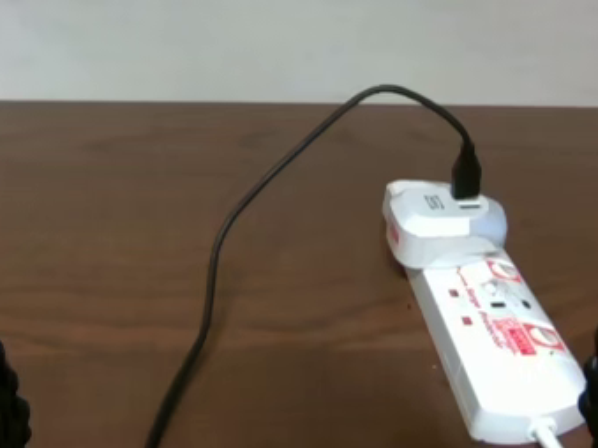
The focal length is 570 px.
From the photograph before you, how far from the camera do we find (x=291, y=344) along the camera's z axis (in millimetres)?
328

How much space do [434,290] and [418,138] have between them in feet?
0.845

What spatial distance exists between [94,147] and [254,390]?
0.307 m

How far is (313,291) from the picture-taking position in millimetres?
366

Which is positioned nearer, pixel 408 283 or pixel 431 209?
pixel 431 209

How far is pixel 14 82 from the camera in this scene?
57.6 centimetres

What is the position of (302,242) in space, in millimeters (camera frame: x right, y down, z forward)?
(2, 13, 409)

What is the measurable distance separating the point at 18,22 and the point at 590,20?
0.582 metres

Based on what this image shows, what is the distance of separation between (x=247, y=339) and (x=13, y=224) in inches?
8.04

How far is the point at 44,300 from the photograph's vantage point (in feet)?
1.139

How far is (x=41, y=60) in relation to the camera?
0.567 m

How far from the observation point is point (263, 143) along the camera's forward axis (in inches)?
20.96

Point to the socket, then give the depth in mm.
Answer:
[491, 341], 300 mm

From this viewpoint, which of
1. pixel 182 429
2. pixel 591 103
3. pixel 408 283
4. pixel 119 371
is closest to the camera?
pixel 182 429

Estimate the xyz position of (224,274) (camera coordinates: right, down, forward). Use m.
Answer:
(-0.049, 0.032, 0.377)

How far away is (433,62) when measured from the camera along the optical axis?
0.601 m

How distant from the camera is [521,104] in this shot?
638 mm
